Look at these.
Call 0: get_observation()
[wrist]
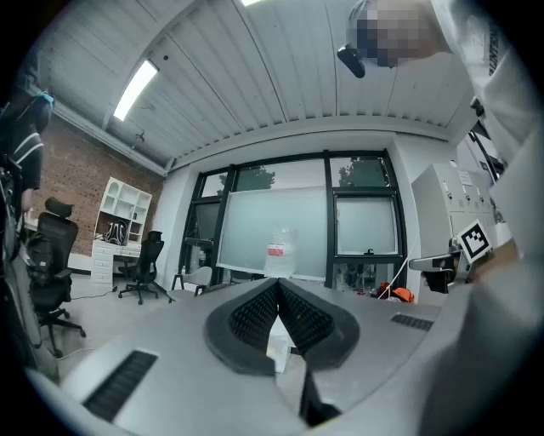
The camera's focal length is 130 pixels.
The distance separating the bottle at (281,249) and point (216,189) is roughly 203 cm.
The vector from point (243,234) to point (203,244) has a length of 77 cm.
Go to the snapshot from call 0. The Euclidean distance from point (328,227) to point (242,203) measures 136 cm.
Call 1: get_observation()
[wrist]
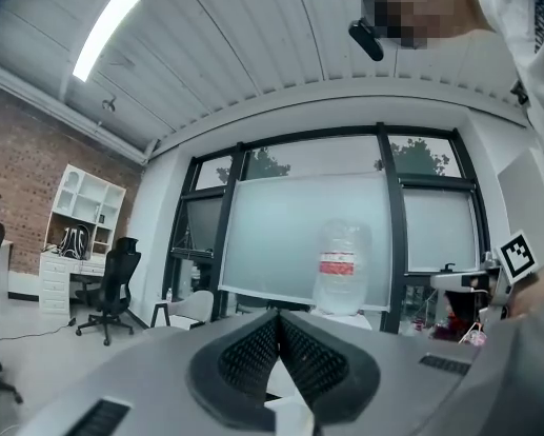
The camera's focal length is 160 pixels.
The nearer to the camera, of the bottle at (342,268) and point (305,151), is the bottle at (342,268).
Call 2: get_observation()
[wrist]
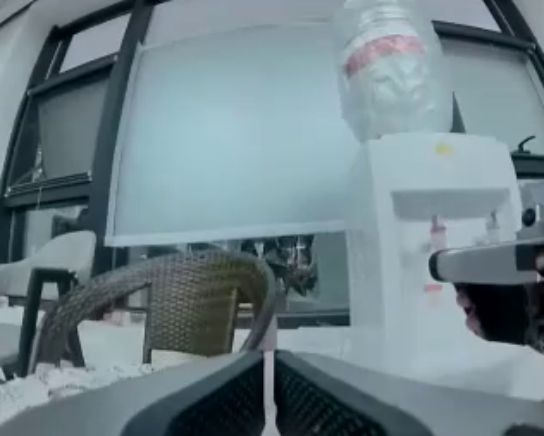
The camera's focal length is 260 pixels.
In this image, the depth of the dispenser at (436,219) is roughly 37 cm.
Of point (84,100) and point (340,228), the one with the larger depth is point (84,100).
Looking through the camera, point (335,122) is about 115 cm away.
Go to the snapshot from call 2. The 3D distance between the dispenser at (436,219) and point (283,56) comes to 125 cm.
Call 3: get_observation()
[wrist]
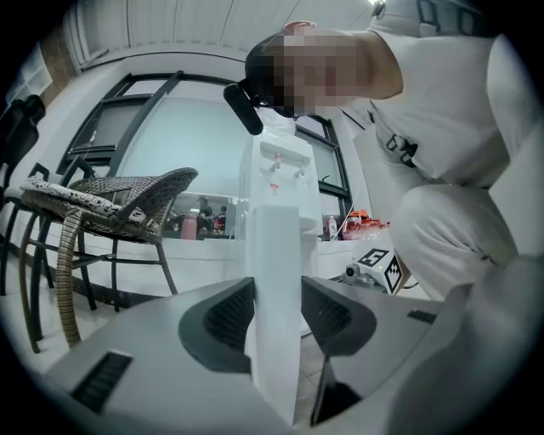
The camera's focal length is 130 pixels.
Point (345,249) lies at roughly 97 cm from the camera.
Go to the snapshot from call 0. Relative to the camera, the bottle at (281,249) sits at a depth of 100 cm.
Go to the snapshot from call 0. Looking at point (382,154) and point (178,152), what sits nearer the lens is point (382,154).
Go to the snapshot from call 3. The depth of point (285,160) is 51 cm.
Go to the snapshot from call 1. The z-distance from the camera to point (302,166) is 165 cm.
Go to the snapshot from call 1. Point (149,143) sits 234 cm from the camera.
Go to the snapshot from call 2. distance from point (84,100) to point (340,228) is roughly 172 cm
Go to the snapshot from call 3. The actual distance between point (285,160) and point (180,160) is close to 96 cm.
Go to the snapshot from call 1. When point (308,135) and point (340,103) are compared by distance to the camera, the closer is point (340,103).
